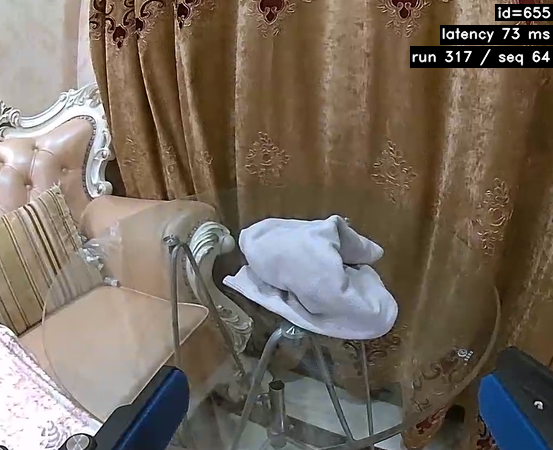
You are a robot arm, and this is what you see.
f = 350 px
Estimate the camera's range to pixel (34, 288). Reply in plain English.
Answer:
Close to 76 cm.
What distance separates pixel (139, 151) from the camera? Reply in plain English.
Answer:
It's 103 cm away.
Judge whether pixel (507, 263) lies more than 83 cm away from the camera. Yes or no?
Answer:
No
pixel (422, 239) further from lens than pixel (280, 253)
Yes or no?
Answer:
Yes
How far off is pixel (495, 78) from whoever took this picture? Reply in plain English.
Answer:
Roughly 46 cm.
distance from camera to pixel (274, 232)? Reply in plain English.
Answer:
Roughly 45 cm from the viewpoint.
